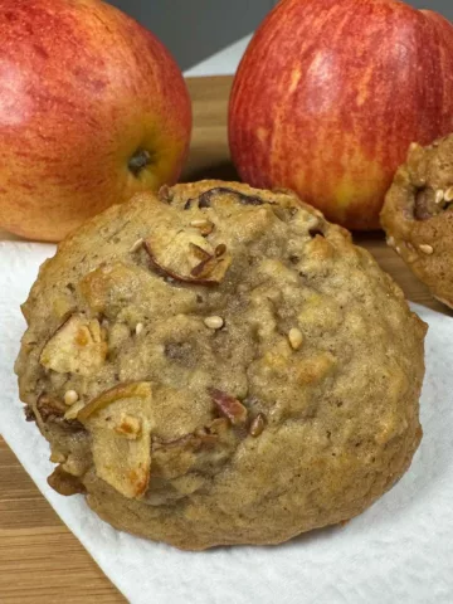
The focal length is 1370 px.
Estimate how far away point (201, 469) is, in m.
0.267
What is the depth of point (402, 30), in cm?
36.2
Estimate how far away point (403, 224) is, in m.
0.348
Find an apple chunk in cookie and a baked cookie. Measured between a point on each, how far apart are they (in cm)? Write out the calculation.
Apple chunk in cookie: at (121, 436), depth: about 26.4 cm
Baked cookie: at (220, 366), depth: about 27.1 cm
Gap in the image plane: about 2.3 cm
Depth gap = 27.1 - 26.4 = 0.7 cm
Distance = sqrt(gap in the image plane^2 + depth gap^2) = sqrt(2.3^2 + 0.7^2) = 2.4 cm
